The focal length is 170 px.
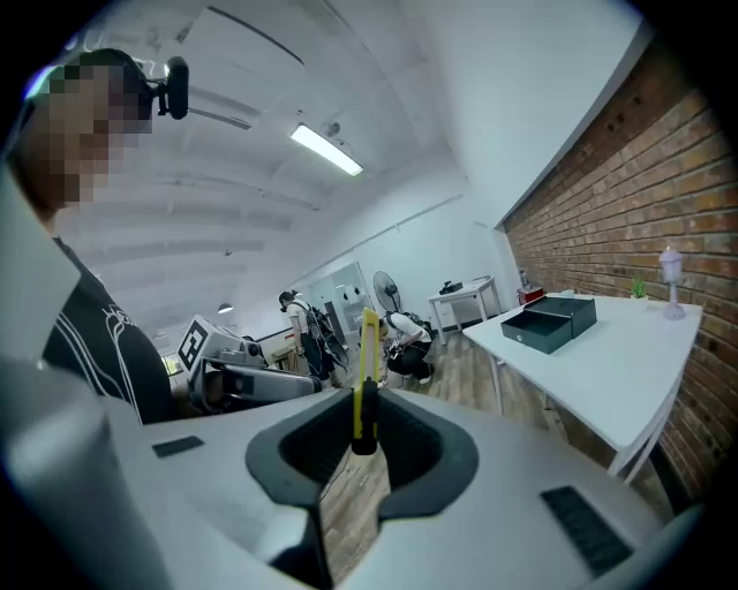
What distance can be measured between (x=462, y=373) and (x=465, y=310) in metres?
1.335

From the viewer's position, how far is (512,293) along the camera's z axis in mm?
2198

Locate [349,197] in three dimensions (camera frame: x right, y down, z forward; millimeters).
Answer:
(-381, -2048, 3205)

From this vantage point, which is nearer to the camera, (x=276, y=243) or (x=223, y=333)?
(x=223, y=333)

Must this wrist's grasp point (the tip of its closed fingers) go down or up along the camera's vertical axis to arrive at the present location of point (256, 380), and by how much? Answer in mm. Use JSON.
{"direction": "down", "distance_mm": 27}

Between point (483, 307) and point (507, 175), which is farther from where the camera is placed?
point (483, 307)

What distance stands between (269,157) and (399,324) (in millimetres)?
2844

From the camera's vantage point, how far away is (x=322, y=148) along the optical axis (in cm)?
152.6

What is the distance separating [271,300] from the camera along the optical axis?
185.21 inches

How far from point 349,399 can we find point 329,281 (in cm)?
407.5

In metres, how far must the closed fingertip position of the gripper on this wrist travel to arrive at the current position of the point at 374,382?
0.011

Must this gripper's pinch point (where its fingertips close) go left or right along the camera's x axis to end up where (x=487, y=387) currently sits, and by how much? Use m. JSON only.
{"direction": "right", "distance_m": 1.028}

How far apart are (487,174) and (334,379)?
3018 millimetres

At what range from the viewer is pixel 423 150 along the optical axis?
7.816 feet

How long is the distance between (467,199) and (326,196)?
2802 millimetres

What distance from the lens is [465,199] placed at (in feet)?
7.596

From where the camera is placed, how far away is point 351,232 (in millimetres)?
3377

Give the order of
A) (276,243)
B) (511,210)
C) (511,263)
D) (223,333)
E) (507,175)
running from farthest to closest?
(276,243)
(511,263)
(511,210)
(507,175)
(223,333)

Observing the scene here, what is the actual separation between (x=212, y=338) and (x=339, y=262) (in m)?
3.658

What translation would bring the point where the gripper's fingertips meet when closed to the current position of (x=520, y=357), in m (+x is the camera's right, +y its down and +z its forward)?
(0.453, 0.120, 0.294)

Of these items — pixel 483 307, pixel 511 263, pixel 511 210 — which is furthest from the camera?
pixel 511 263

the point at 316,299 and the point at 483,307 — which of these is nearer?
the point at 483,307

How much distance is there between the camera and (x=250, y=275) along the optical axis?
13.753 ft

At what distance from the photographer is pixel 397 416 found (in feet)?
0.262

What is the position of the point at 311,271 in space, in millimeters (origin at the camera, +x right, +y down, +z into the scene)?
(-1389, -672, 4096)

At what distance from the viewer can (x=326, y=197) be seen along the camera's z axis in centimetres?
344.5

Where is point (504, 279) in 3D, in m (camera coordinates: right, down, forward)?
(2.113, -0.304, 2.300)
